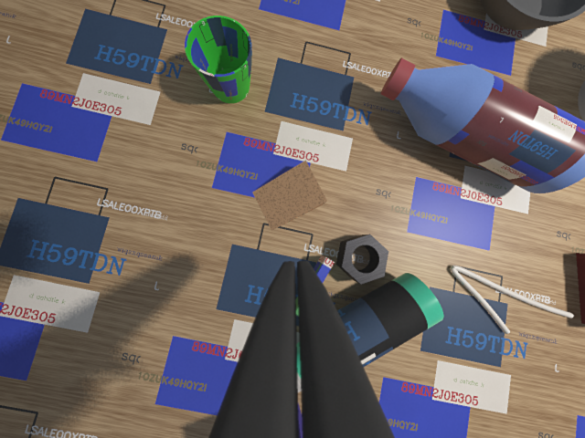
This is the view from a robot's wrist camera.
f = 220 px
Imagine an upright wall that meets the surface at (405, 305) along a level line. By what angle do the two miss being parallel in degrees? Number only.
63
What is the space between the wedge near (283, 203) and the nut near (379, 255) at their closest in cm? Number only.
4.0
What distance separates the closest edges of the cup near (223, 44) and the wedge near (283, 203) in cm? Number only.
8.4
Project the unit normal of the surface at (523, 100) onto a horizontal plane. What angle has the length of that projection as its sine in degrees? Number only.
7
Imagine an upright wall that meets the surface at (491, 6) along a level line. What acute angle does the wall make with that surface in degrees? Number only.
39
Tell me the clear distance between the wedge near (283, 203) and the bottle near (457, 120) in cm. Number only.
9.3
